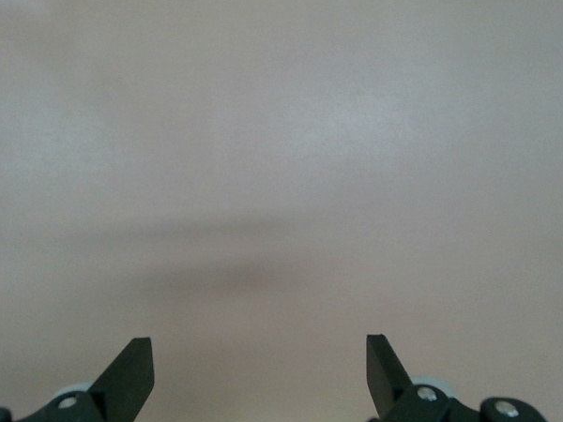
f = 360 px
Query: Would you say the spot at (x=114, y=153) lies more than 0.4 m from where the camera is?
Result: yes
Query: please estimate depth for the spot at (x=333, y=187)
No need to be exact. Answer in a sentence.
Result: The photo places the spot at (x=333, y=187) at a depth of 0.62 m.
Query: Need depth of the spot at (x=119, y=301) from the camera. No need to be exact. Answer in a sentence.
Result: From the lens, the spot at (x=119, y=301) is about 0.66 m away.
Query: How far does the spot at (x=159, y=122) lie from the point of view of this shot? No need to be exact. Answer in a sentence.
Result: The camera sees the spot at (x=159, y=122) at a depth of 0.61 m.
Query: How far away from the viewer does the spot at (x=92, y=149) sit? No need to be exact. Answer in a sentence.
Result: Relative to the camera, the spot at (x=92, y=149) sits at a depth of 0.62 m.
